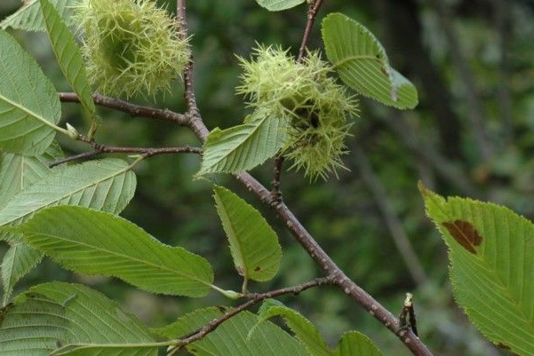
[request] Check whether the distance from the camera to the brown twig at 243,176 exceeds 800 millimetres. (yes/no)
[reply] no
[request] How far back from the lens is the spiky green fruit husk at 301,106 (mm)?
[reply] about 435 millimetres
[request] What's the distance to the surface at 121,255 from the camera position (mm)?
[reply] about 416 millimetres
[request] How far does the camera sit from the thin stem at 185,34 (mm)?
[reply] about 465 millimetres
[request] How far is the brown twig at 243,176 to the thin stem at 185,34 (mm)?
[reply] about 61 millimetres
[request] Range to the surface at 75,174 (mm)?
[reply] about 436 millimetres
